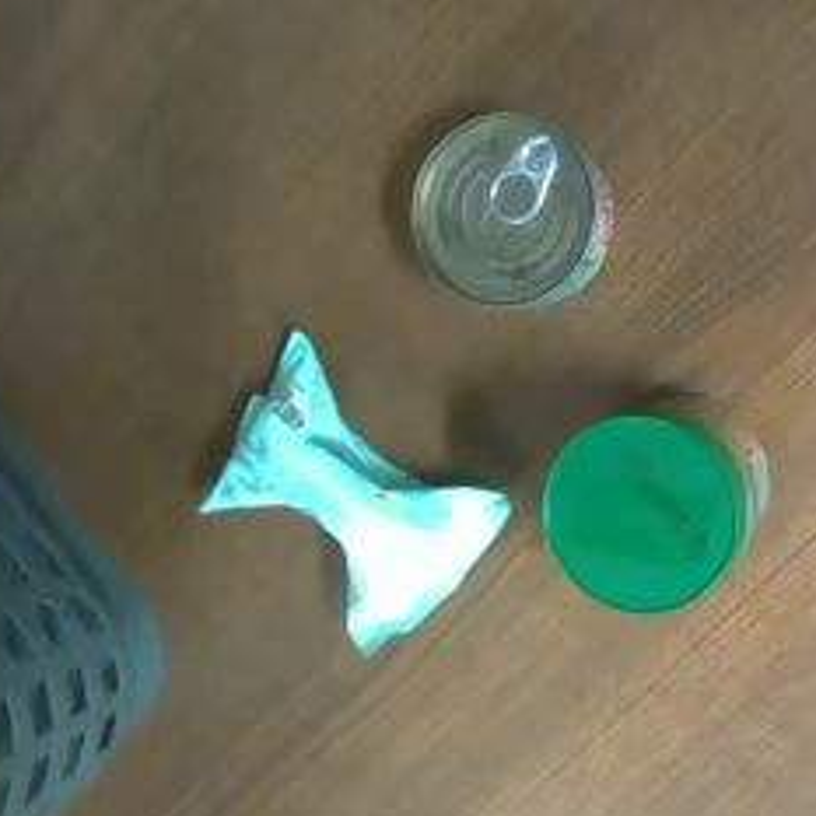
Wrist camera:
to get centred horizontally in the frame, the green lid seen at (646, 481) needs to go left.
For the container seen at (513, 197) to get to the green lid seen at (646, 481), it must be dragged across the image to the right.
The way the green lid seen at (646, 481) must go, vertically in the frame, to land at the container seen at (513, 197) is up.
